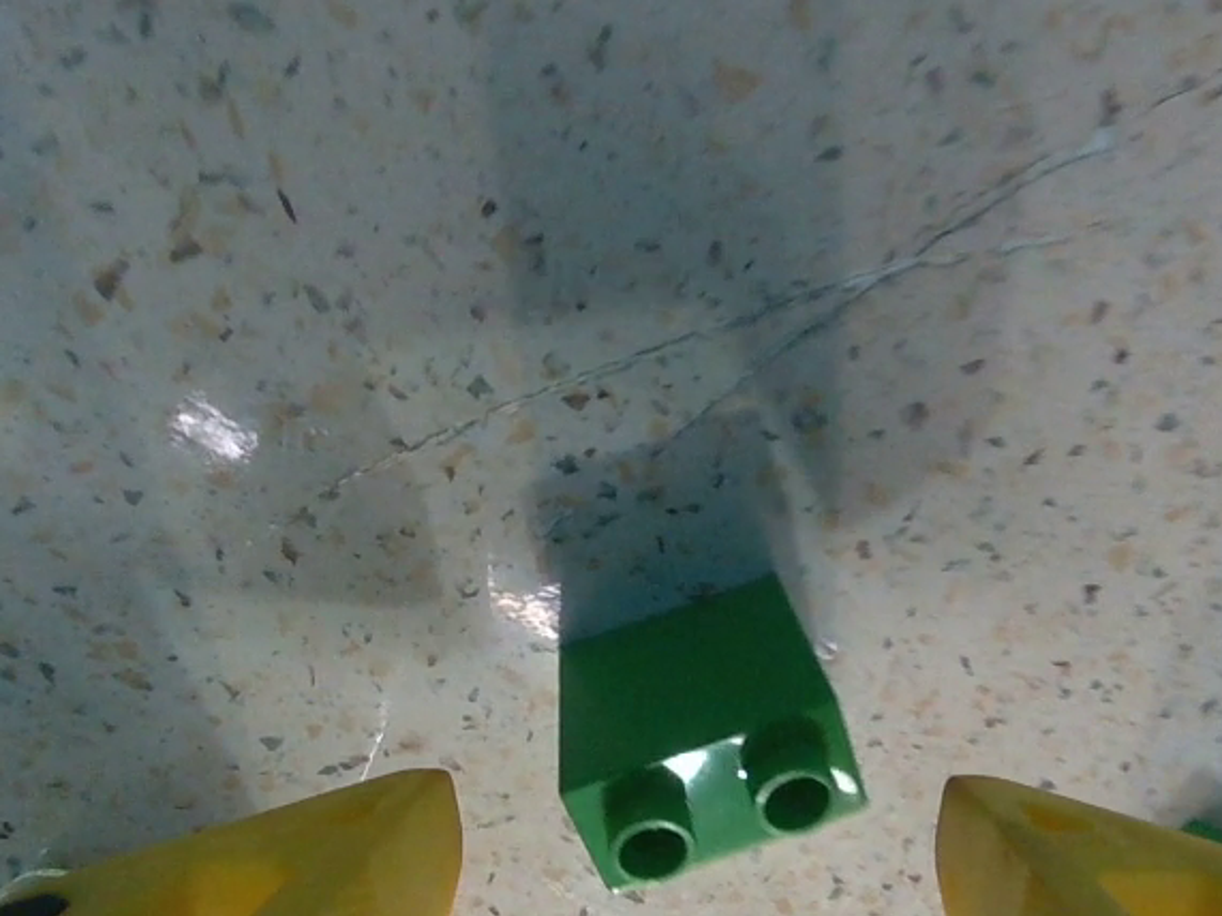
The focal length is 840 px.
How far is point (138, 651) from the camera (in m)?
0.10
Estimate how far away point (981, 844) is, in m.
0.08
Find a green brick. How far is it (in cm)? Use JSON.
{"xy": [707, 750], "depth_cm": 8.9}
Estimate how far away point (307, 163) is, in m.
0.09
